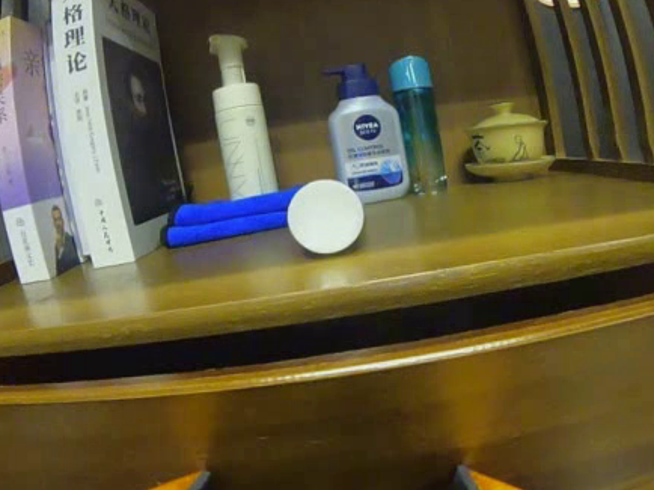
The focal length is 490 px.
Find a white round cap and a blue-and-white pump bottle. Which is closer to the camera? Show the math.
White round cap: at (326, 216), depth ≈ 23.1 cm
Blue-and-white pump bottle: at (366, 139), depth ≈ 39.8 cm
Compare the depths: 23.1 < 39.8
Answer: white round cap
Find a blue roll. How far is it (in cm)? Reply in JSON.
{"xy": [238, 225], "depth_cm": 35.5}
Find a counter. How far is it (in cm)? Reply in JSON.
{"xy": [419, 275], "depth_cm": 18.1}
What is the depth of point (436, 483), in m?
0.14
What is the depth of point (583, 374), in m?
0.13
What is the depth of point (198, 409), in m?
0.13
